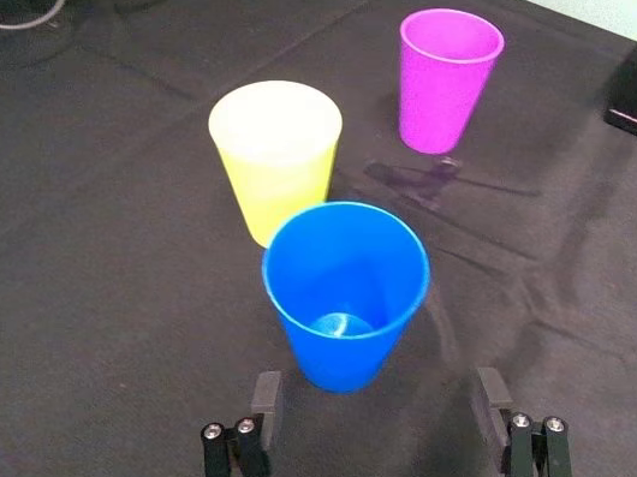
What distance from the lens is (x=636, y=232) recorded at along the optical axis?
0.975 ft

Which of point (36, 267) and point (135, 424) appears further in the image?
point (36, 267)

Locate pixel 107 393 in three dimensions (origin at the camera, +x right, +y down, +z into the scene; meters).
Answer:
(-0.102, 0.075, 0.236)

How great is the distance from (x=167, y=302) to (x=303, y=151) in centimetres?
11.3

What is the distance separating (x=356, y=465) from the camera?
215 millimetres

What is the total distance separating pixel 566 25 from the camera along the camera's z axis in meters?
0.46

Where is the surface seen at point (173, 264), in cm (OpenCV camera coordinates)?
(-8.4, 1.5, 28.2)

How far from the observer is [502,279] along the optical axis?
27.5 centimetres

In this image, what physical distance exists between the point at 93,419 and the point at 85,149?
194 mm

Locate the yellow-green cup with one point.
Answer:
(275,159)

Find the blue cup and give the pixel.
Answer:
[345, 292]

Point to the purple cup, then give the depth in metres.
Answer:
(446, 77), 0.280 metres

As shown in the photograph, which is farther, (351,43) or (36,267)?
(351,43)

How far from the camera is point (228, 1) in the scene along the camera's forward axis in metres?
0.47

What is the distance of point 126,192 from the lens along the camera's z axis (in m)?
0.32

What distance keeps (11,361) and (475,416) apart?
9.17 inches

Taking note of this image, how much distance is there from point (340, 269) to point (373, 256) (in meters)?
0.02

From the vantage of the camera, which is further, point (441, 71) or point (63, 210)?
point (63, 210)

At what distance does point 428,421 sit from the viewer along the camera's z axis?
22.7cm

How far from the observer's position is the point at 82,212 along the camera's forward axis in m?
0.31
